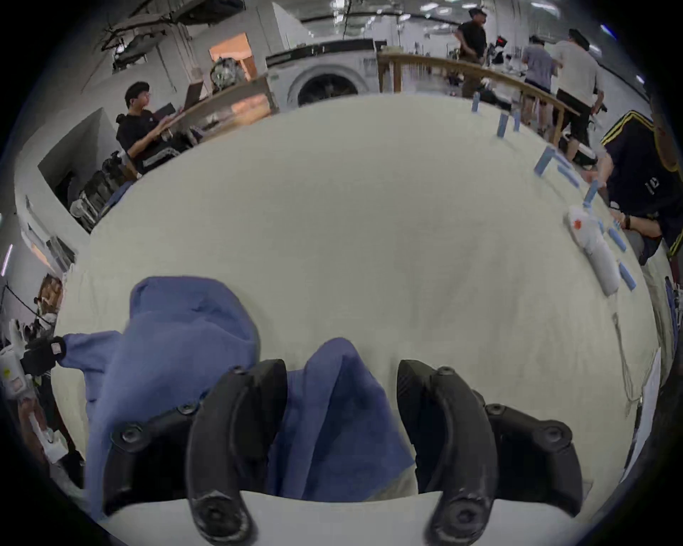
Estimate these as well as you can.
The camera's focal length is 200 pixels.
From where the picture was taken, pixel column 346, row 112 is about 0.403 m away.
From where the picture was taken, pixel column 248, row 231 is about 0.214 m away.
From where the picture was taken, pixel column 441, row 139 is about 0.275 m away.
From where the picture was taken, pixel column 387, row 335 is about 0.139 m away.
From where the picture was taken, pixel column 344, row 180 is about 0.234 m away.
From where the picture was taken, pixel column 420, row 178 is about 0.219 m away.
